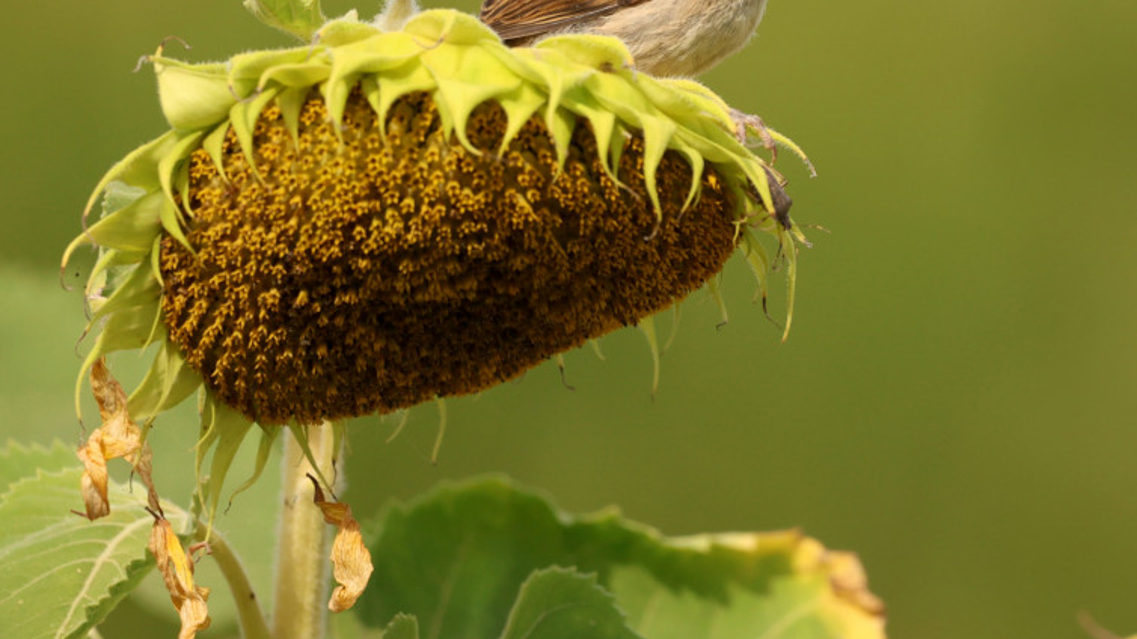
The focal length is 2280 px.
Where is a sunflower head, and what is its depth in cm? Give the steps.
Location: (403, 202)
Edge pixels: (65, 262), (789, 142)
Size in pixels = √((789 - 65)² + (262 - 142)²) = 734 px
True size ≈ 15.8 cm
Depth = focal length · true size / size in pixels = 2280 · 15.8 / 734 = 49.1 cm
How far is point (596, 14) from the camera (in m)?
0.714
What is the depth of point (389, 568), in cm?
61.7
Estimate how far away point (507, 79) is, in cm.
49.2
